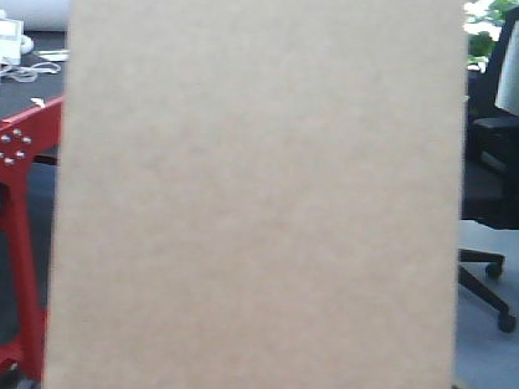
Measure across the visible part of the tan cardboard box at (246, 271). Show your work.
Real size ≈ 5.0 cm
Opposite edges: (52, 263), (454, 280)
Size in the image = sqrt((454 - 52)^2 + (280 - 263)^2) = 402 px
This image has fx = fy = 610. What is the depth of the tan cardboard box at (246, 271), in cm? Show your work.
Depth = focal length * real size / size in the image = 610 * 5.0 / 402 = 7.6 cm
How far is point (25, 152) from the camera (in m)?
1.083
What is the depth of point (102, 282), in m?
0.077
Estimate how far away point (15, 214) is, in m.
1.343
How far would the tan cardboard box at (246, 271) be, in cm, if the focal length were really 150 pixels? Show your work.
Depth = focal length * real size / size in the image = 150 * 5.0 / 402 = 1.9 cm
